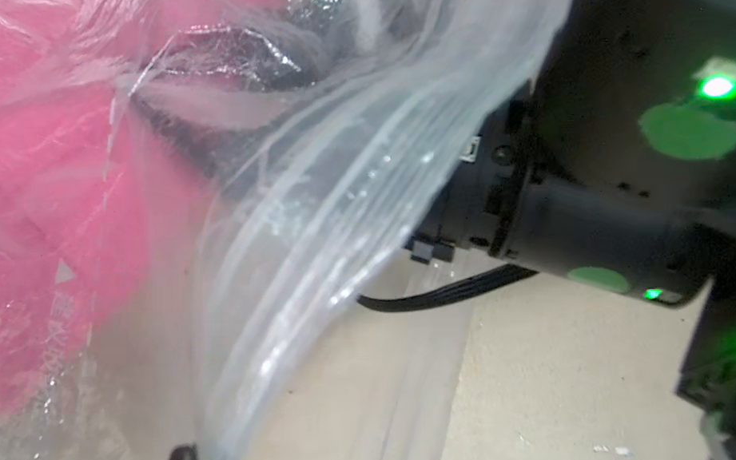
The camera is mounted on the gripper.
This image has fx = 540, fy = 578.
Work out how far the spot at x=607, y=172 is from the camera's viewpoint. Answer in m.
0.143
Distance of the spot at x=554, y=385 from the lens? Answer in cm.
31.3
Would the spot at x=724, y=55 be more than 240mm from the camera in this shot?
no
